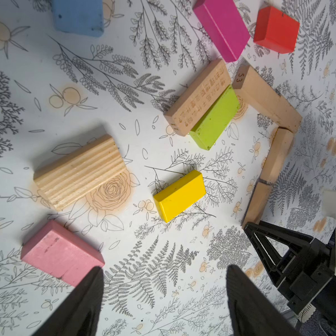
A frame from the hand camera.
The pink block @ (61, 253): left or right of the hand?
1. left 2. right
1
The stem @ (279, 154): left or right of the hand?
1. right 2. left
1
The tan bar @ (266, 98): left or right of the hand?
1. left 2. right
2
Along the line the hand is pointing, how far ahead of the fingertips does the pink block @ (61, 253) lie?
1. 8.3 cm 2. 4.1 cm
2
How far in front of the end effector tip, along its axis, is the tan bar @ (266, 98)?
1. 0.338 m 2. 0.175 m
2
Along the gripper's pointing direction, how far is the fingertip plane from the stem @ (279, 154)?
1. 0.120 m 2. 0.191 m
2
